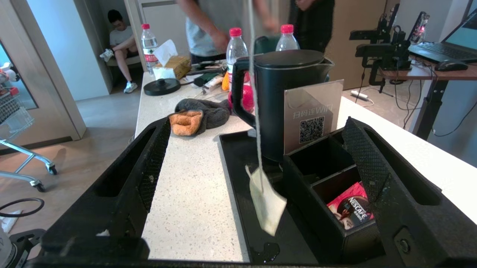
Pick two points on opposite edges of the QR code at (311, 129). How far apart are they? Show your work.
True size ≈ 4.4 cm
Endpoints: (299, 132), (323, 127)
Size in the image = √((323 − 299)² + (132 − 127)²) = 25 px
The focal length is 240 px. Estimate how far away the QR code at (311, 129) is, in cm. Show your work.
Depth = focal length × true size ÷ size in the image = 240 × 4.4 ÷ 25 = 42.2 cm
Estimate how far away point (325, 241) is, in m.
0.299
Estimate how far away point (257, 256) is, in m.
0.310
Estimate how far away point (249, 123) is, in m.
0.523
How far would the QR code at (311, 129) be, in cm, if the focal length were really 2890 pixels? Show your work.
Depth = focal length × true size ÷ size in the image = 2890 × 4.4 ÷ 25 = 508.6 cm
